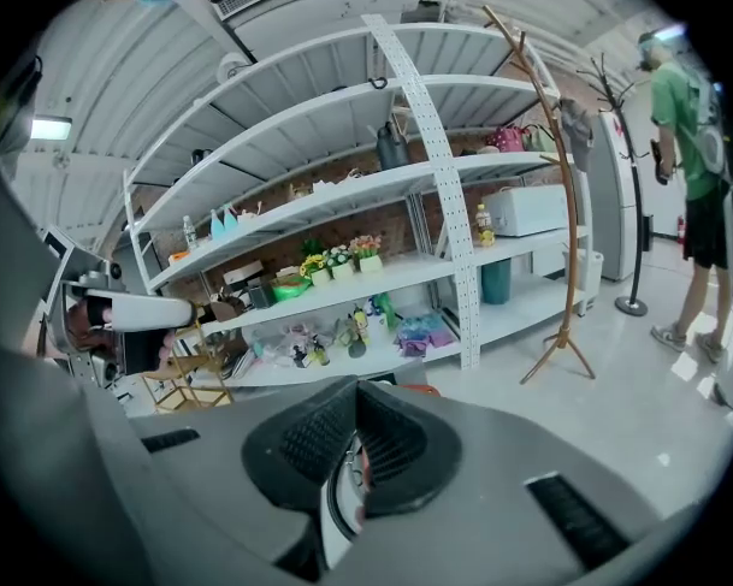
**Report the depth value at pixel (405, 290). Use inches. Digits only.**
56

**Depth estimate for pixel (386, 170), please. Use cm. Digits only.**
68

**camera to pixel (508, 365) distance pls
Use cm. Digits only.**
81

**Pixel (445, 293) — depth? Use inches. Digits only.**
54

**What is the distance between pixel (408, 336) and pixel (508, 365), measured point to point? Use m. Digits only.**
0.58

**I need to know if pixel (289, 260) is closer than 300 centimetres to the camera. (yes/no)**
yes

